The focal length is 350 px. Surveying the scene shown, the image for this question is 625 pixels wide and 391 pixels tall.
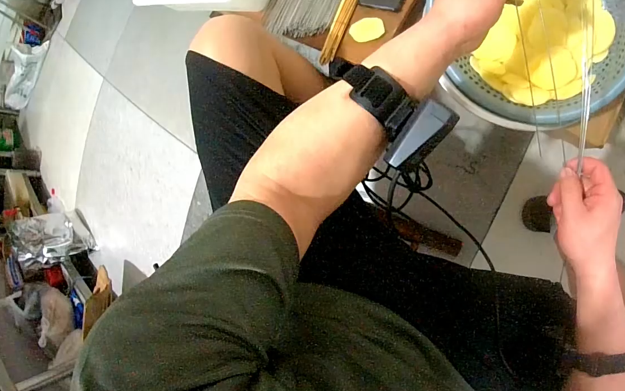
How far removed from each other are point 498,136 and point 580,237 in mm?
503

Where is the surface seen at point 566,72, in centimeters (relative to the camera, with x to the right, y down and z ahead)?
(37.0, -18.7, 38.8)

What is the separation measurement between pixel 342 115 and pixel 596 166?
0.848 ft

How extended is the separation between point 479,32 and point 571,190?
183 millimetres

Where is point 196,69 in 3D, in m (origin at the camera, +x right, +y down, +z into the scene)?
(-0.164, -0.154, 0.416)

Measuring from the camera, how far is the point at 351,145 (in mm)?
289

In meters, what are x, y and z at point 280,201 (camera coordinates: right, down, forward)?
(-0.027, 0.005, 0.285)

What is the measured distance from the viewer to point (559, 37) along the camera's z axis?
0.38 meters

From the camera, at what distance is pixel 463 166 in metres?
0.73

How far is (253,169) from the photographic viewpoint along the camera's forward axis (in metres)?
0.29

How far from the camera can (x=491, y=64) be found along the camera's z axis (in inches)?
18.10

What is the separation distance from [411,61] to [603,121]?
44.1 cm

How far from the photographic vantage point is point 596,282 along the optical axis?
0.24 m

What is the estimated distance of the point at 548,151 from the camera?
63.4 cm

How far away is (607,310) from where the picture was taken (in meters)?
0.23

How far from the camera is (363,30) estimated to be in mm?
498
